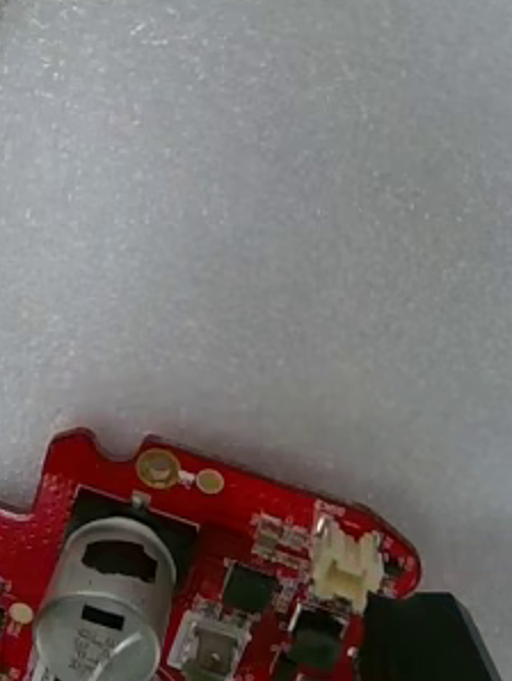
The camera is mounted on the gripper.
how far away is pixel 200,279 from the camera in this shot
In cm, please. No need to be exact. Roughly 12 cm.
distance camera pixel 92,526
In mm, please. Looks like 122 mm.
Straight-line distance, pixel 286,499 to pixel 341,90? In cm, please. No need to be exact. Roughly 5 cm in a straight line.
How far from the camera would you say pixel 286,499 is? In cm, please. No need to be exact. Around 12 cm.
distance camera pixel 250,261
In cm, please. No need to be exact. It's roughly 12 cm from the lens.
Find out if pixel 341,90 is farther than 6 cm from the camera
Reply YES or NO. YES
